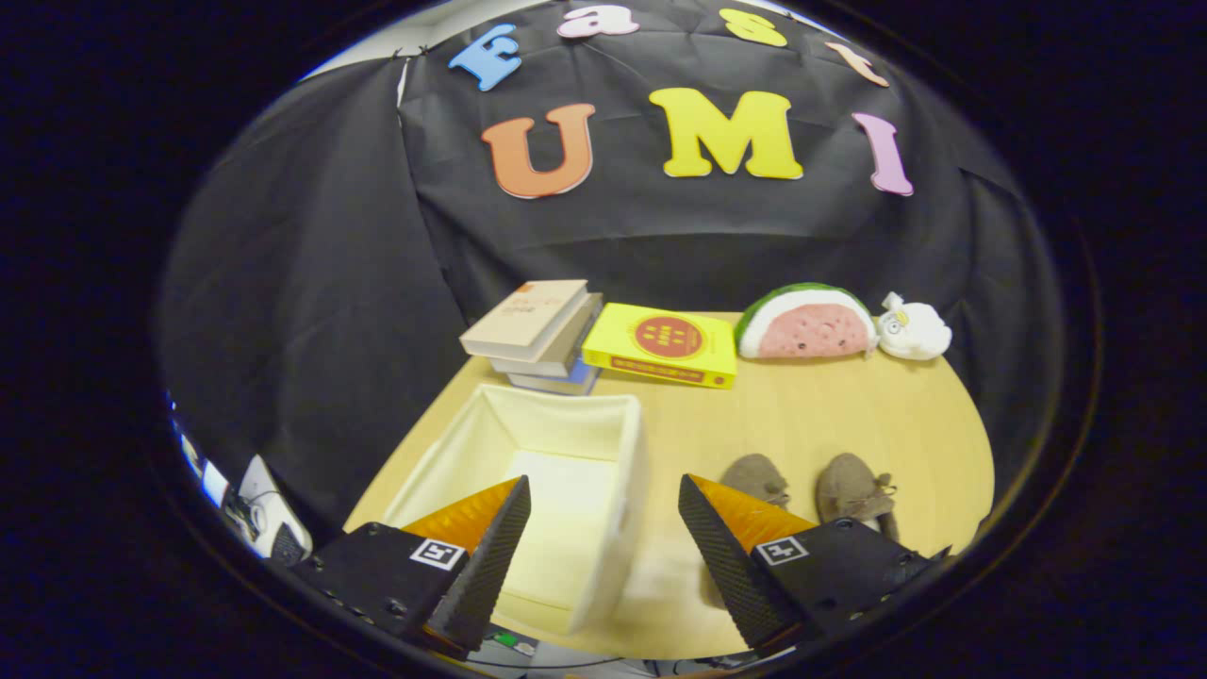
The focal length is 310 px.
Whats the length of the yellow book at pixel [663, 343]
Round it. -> roughly 11 in
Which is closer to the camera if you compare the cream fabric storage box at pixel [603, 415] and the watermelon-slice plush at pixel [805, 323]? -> the cream fabric storage box
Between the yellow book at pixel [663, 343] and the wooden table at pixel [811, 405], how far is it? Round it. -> roughly 12 in
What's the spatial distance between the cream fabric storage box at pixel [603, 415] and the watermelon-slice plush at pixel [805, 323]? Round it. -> roughly 16 in
